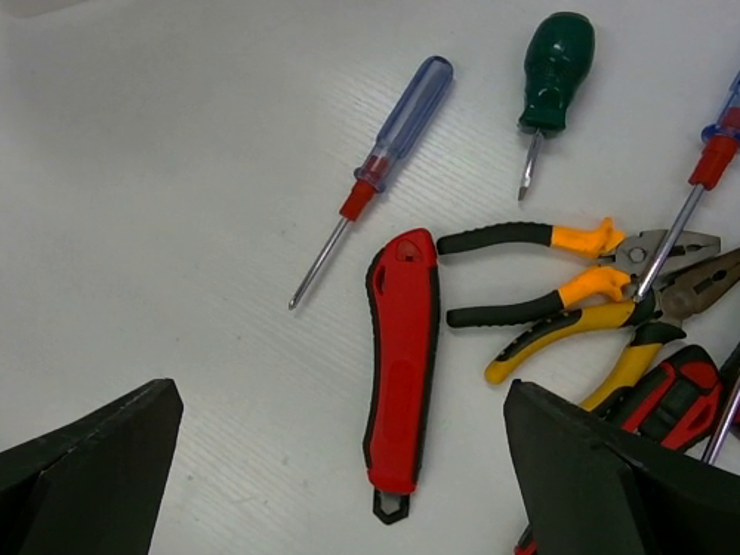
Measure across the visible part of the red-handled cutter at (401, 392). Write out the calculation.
Physical span ≈ 15.3 cm
Endpoints: (401, 517), (403, 234)
Span in the image = √((403 - 401)² + (517 - 234)²) = 283 px
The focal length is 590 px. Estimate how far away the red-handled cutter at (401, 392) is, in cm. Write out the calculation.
Distance = focal length · physical span / span in the image = 590 · 15.3 / 283 = 31.9 cm
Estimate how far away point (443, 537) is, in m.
0.316
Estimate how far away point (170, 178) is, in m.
0.360
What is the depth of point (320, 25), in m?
0.348
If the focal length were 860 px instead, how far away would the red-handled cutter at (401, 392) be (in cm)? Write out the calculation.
Distance = focal length · physical span / span in the image = 860 · 15.3 / 283 = 46.5 cm
